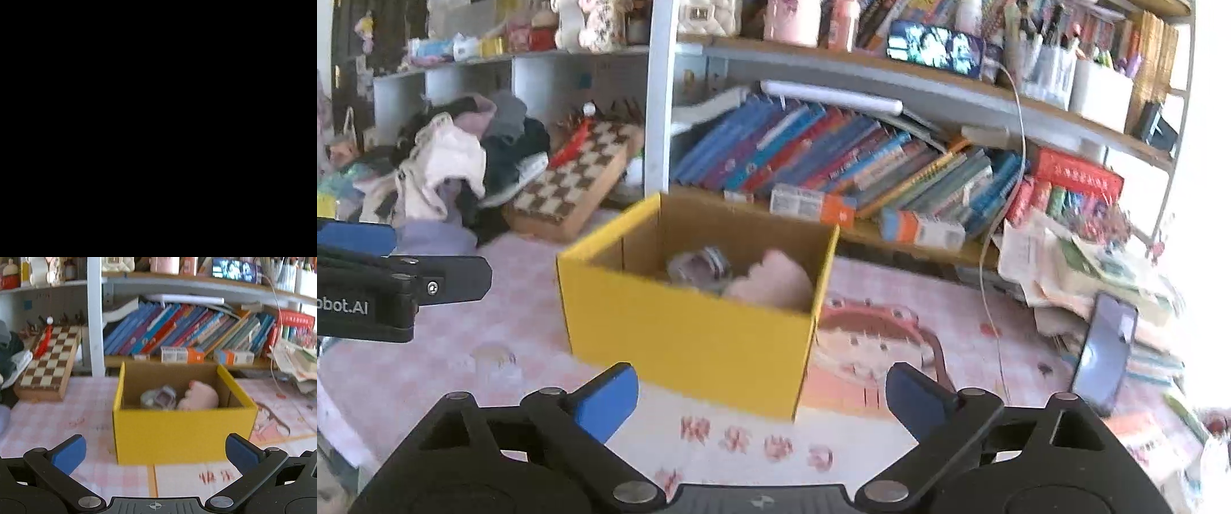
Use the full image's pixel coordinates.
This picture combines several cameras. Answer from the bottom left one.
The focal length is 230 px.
Of the yellow cardboard box at column 183, row 433 and the pink plush toy at column 199, row 398, the one farther from the camera is the pink plush toy.
Of the chessboard at column 52, row 362 and the surface at column 105, row 326, the one in front from the camera's view is the chessboard at column 52, row 362.
Between the bookshelf at column 186, row 331 and the surface at column 198, row 397, the more distant from the lens is the bookshelf at column 186, row 331.
In this image, the depth of the surface at column 8, row 261 is roughly 22.6 inches.
The surface at column 293, row 339 lies at roughly 29.4 inches from the camera.
Looking at the surface at column 192, row 434 and the surface at column 196, row 361, the one further back is the surface at column 196, row 361.
In camera coordinates, the surface at column 270, row 301 has a depth of 32.4 inches.
